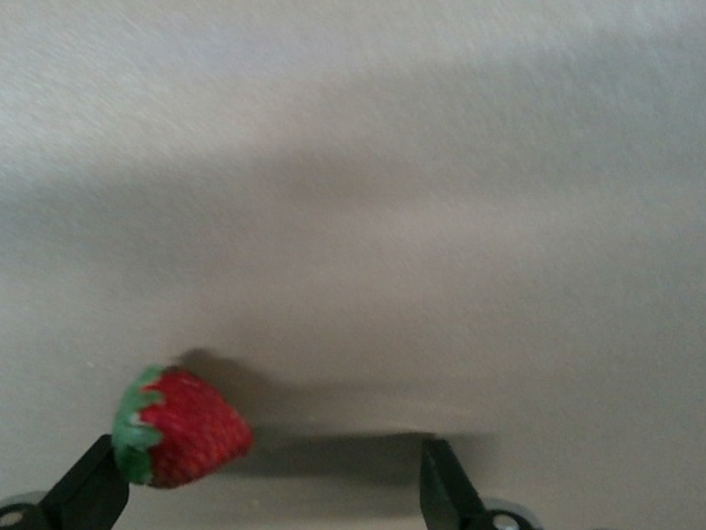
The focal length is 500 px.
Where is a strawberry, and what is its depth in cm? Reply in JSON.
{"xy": [178, 430], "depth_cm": 12.6}
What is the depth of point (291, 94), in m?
0.116
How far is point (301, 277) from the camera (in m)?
0.130
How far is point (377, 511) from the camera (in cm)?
15.1
